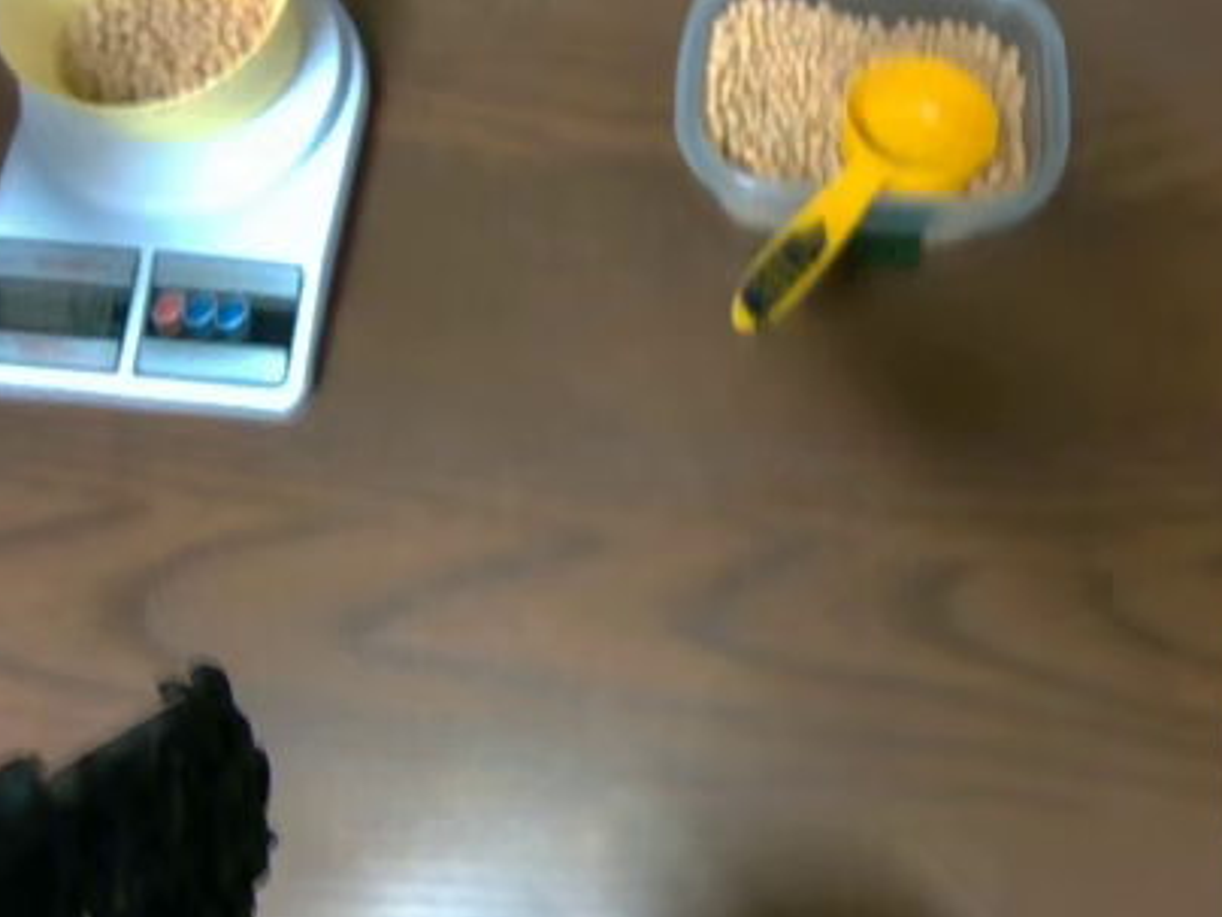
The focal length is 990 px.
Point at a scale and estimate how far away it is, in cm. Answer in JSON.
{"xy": [158, 243], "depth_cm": 42.8}
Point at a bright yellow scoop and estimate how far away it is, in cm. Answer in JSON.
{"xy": [924, 125], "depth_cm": 40.1}
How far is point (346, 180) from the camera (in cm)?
44.7
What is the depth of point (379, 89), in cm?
47.8
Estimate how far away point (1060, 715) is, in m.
0.399
